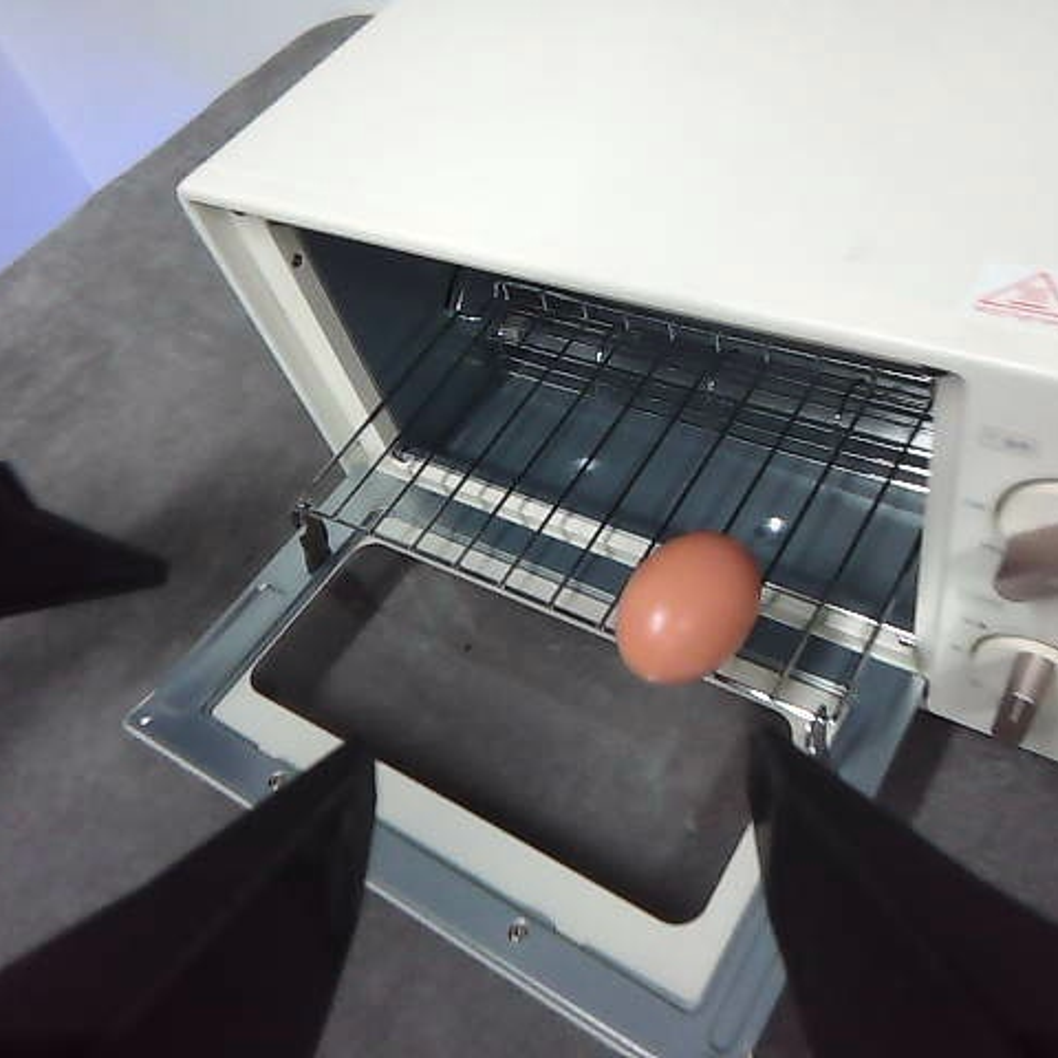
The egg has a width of 61mm.
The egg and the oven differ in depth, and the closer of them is the oven.
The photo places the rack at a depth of 509mm.
